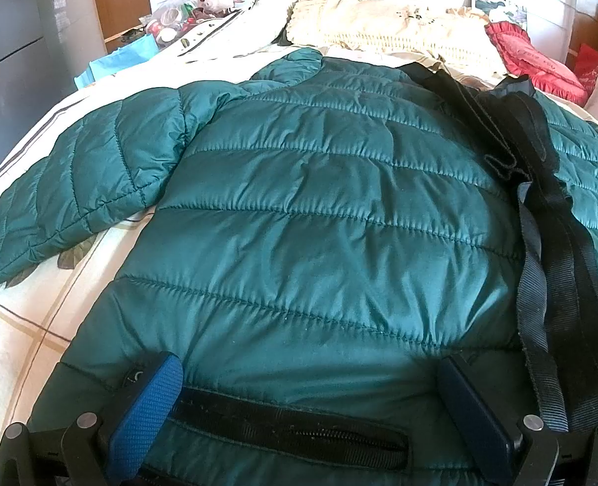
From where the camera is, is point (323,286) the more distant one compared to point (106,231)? No.
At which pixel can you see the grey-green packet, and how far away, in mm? Grey-green packet not found.
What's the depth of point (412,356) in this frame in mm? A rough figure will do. About 96 mm.
